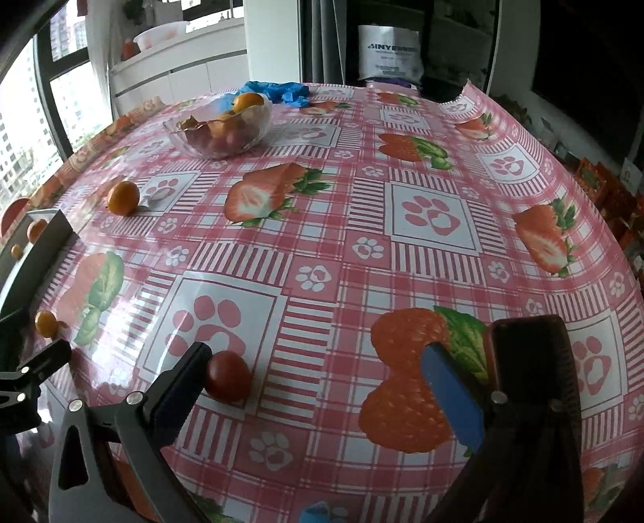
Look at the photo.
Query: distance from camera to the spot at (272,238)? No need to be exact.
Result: 16cm
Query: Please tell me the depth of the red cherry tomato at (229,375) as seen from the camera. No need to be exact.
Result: 9cm
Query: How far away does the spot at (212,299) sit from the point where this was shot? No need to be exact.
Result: 13cm
